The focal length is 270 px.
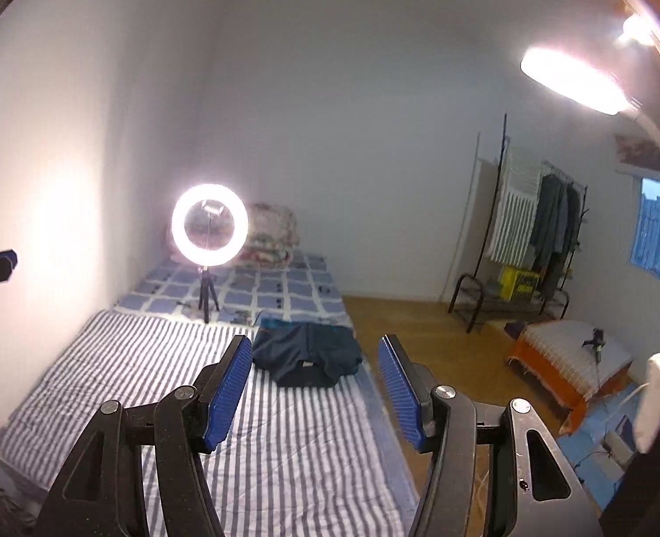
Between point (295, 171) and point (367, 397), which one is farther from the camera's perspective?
point (295, 171)

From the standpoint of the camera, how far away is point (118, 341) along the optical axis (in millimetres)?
642

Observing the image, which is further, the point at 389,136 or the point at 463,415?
the point at 389,136

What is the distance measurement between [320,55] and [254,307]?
73.55 inches

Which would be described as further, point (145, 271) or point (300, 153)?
point (300, 153)

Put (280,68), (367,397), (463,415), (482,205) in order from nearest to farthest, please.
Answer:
(463,415) → (367,397) → (280,68) → (482,205)

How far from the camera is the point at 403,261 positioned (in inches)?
91.51

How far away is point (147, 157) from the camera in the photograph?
0.953 m

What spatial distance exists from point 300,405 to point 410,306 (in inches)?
73.01

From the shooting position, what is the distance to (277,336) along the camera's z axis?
812 mm

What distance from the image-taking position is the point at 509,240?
1.919 metres

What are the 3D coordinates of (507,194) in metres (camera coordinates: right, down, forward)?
(1.439, -0.588, 1.778)

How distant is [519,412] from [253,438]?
0.607 meters

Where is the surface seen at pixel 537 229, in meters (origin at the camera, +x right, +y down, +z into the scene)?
(1.883, -0.342, 1.879)

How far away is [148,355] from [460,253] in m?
2.555

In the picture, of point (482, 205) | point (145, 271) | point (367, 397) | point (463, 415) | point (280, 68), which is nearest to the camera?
point (463, 415)

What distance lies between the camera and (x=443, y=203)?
2.196 meters

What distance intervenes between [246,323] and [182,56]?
140.2cm

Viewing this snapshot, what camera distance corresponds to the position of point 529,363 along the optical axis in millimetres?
1343

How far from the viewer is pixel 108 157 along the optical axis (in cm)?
64.4

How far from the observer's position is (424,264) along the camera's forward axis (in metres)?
2.378

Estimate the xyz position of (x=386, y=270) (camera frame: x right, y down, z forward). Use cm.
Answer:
(49.4, 2.0, 232.2)

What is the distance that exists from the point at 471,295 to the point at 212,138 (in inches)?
94.98
